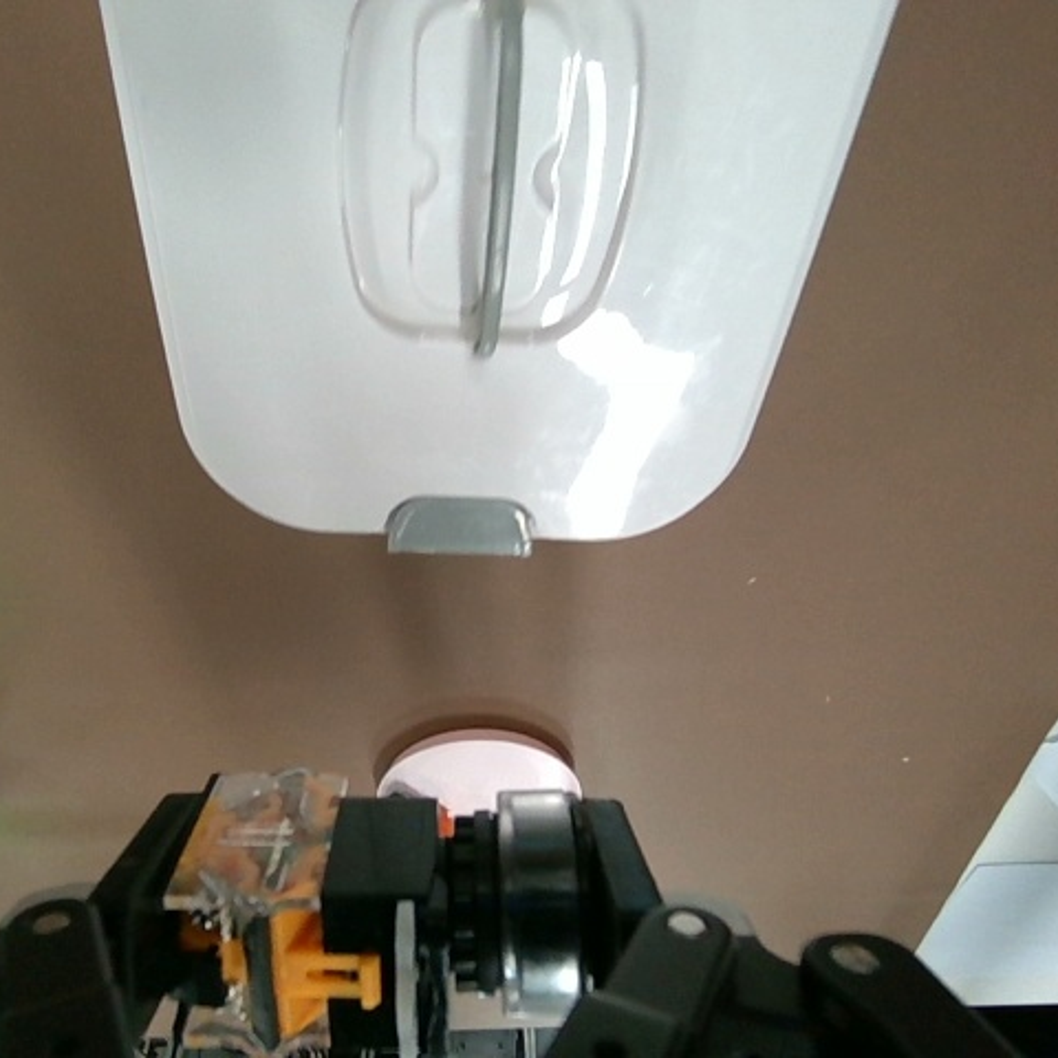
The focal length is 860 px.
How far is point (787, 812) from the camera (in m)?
0.817
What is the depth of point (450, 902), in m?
0.125
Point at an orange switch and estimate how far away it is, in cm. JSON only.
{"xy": [303, 970], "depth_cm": 12.2}
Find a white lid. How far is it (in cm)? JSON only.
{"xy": [265, 331], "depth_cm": 31.7}
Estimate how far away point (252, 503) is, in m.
0.370
